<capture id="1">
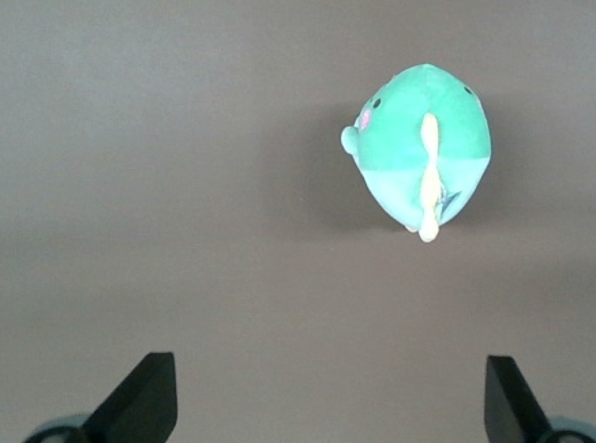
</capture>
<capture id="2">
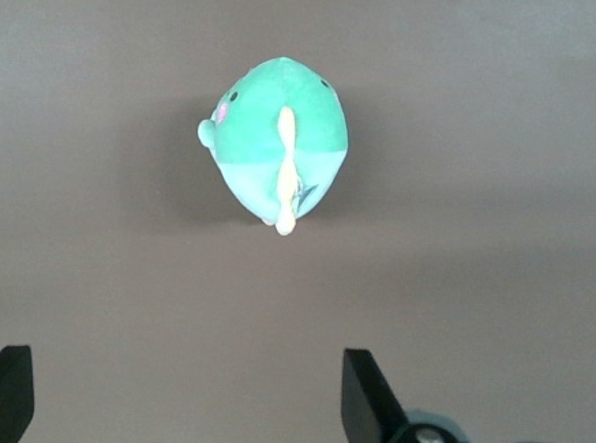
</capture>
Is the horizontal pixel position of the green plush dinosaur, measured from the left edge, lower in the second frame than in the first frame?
Yes
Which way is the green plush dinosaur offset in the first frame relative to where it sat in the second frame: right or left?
Right
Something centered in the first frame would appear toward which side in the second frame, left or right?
Left
